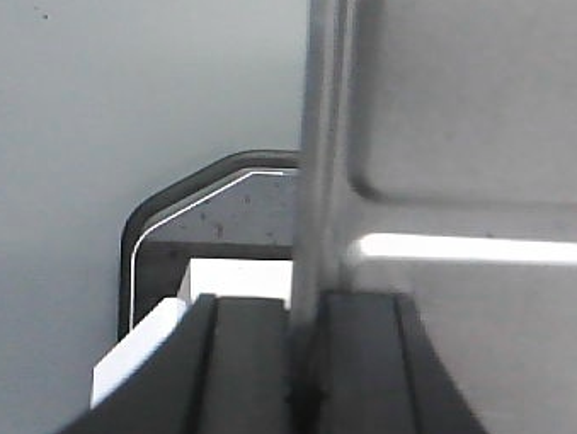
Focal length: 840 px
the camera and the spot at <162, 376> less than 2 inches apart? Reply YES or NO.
NO
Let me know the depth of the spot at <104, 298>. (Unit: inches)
approx. 38.1 inches
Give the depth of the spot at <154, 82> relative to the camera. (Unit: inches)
approx. 35.6 inches
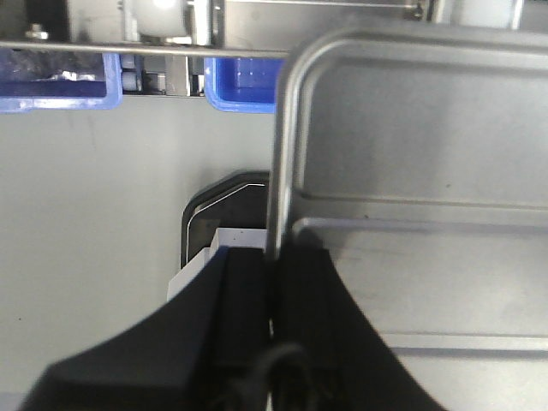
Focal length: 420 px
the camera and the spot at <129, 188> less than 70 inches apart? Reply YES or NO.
YES
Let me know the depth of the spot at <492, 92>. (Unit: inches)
approx. 4.4 inches
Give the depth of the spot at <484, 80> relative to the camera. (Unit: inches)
approx. 4.4 inches
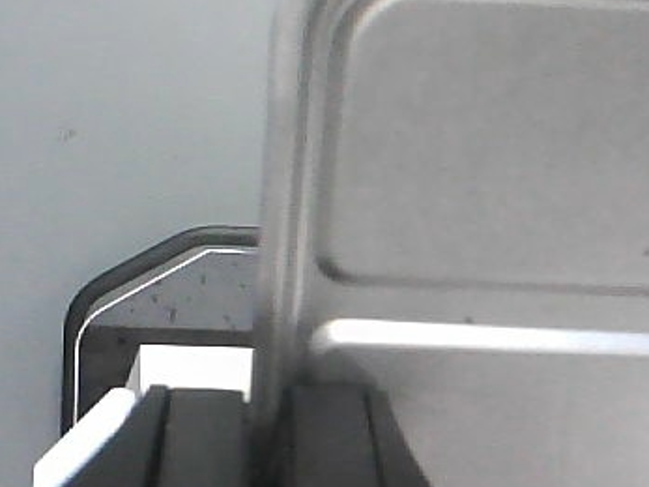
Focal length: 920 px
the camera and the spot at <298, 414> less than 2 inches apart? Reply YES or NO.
NO
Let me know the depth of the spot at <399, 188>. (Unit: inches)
approx. 4.7 inches
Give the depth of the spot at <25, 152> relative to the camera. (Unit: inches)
approx. 35.6 inches
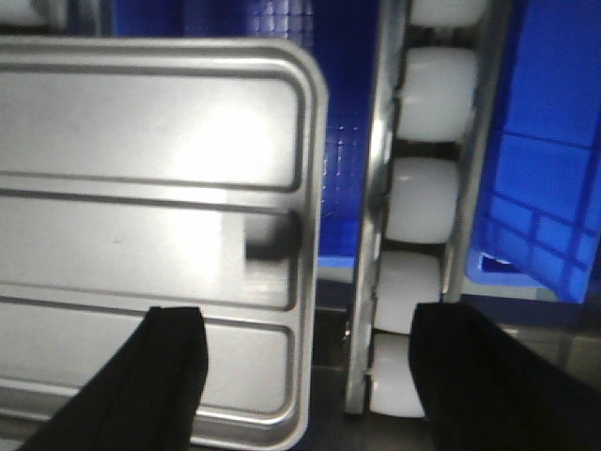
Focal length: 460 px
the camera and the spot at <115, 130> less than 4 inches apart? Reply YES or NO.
NO
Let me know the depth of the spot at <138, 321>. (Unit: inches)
approx. 6.6 inches
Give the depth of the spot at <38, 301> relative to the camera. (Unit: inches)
approx. 6.8 inches
